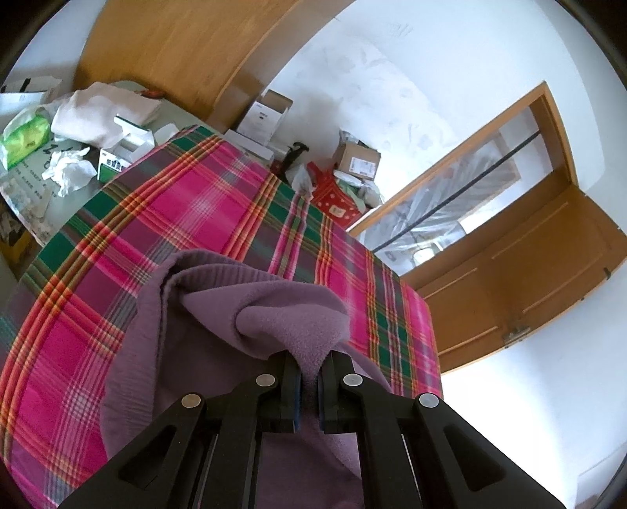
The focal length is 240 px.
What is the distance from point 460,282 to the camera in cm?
155.1

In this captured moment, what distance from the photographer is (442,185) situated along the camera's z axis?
1510mm

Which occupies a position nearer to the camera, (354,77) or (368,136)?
(354,77)

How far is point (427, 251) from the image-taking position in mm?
1973

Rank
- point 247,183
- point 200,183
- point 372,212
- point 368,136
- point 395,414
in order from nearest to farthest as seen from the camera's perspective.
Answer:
point 395,414 → point 200,183 → point 247,183 → point 368,136 → point 372,212

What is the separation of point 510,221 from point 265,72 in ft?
6.17

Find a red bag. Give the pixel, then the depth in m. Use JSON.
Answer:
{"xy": [333, 199], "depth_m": 1.116}

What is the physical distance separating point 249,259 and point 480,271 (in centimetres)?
171.4

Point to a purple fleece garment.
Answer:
[274,313]

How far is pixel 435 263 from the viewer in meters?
1.89

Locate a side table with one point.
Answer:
(47, 156)

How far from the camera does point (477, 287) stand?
1.40 metres

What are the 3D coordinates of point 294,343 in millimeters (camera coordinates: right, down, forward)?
(-7, 30, 95)

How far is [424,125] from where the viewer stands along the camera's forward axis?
3.328ft

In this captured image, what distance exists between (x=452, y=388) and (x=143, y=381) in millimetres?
1815

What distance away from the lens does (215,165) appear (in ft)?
1.17

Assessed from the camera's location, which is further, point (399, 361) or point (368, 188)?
point (368, 188)

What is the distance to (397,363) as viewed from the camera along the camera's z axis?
0.42m

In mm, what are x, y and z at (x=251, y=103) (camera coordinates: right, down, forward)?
(-306, -830, 980)

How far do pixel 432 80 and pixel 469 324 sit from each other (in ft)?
4.76
